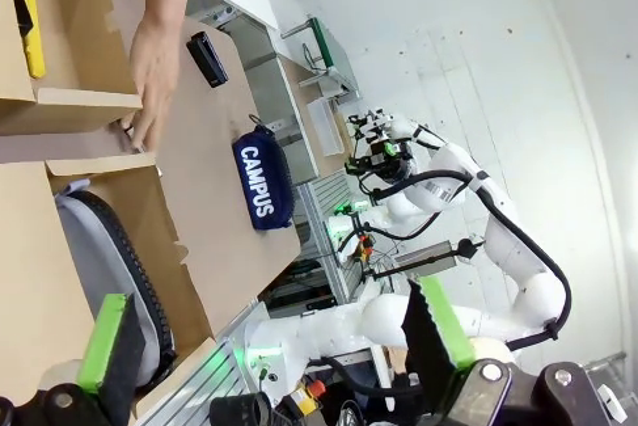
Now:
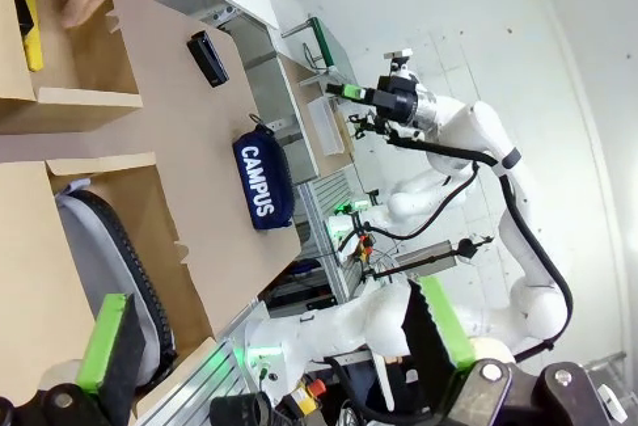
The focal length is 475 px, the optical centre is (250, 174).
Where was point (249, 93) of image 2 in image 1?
[249, 94]
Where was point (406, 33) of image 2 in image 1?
[406, 34]
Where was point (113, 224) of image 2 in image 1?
[112, 225]
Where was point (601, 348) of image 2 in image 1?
[602, 348]
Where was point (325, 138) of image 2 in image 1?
[325, 139]
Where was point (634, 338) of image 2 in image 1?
[634, 338]
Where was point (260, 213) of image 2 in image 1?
[259, 213]
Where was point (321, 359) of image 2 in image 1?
[321, 360]
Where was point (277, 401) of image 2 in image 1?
[277, 402]
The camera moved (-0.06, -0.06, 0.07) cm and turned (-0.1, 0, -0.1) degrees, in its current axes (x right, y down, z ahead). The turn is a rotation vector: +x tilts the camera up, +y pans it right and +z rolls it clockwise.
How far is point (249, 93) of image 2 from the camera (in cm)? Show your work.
In image 1: (249, 94)
Lens distortion: small
Without the rotation = (249, 94) rotated by (0.1, 0, 0.1) degrees = (249, 93)
Disparity in x = 249 - 249 = 0 px, too small to triangulate
Depth by eye ≈ 120.3 cm
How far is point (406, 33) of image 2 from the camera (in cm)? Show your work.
In image 1: (406, 34)
Lens distortion: too large to triangulate
Depth by eye ≈ 320.1 cm
